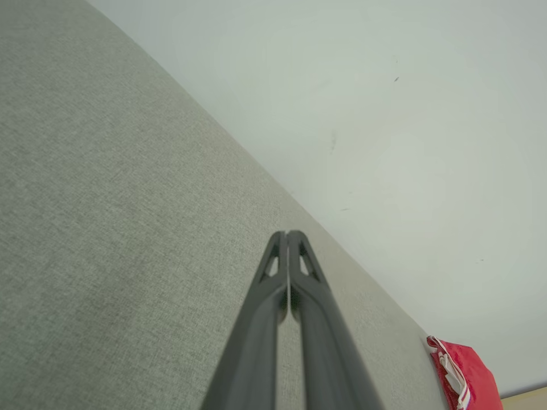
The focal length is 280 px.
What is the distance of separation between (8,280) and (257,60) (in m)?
0.46

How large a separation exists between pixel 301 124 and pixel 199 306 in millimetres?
425

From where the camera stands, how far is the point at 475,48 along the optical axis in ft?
1.43

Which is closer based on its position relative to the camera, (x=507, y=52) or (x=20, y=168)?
(x=20, y=168)

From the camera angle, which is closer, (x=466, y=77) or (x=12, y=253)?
(x=12, y=253)

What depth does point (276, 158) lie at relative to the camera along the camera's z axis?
57.4 centimetres

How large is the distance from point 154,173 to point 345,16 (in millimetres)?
398

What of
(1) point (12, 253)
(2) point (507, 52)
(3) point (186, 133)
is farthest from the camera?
(2) point (507, 52)

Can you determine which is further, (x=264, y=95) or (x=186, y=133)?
(x=264, y=95)

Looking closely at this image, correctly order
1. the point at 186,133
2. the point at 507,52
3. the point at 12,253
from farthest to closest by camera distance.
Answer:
the point at 507,52
the point at 186,133
the point at 12,253

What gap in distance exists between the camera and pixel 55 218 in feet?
0.52

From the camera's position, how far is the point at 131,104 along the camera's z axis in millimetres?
264

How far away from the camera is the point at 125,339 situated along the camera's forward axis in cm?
15.3

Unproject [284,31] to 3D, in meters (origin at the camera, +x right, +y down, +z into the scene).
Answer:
(0.018, -0.286, 0.450)

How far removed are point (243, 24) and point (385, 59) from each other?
24.3cm

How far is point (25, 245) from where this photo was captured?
14.3cm

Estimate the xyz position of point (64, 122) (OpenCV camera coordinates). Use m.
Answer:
(-0.149, -0.059, 0.198)

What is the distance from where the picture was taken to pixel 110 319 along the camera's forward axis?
0.501ft

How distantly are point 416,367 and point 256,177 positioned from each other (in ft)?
1.08

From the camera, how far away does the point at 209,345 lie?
0.18m

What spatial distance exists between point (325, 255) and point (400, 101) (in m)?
0.33

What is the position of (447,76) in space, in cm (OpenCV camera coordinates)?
(29.7, -22.0, 46.3)

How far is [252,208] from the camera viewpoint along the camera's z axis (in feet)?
1.00
